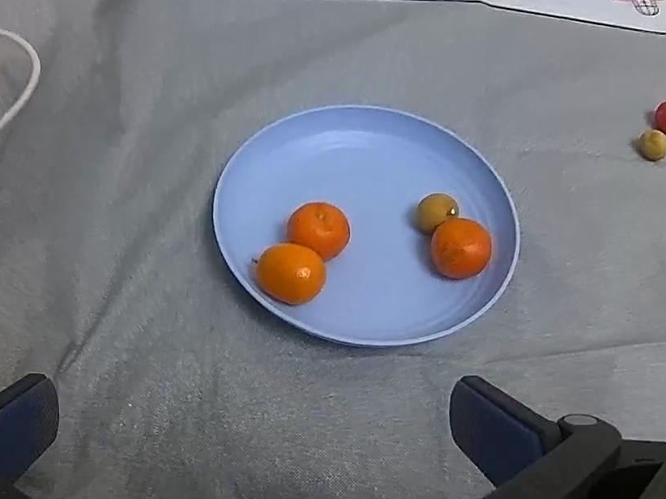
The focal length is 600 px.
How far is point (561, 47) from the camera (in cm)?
52.3
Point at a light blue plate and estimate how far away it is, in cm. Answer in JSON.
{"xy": [363, 159], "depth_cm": 42.4}
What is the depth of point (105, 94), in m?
0.43
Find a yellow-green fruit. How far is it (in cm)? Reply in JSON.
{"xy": [435, 207], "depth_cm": 37.9}
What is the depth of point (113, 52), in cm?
44.9
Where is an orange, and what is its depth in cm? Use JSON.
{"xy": [318, 225], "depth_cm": 36.2}
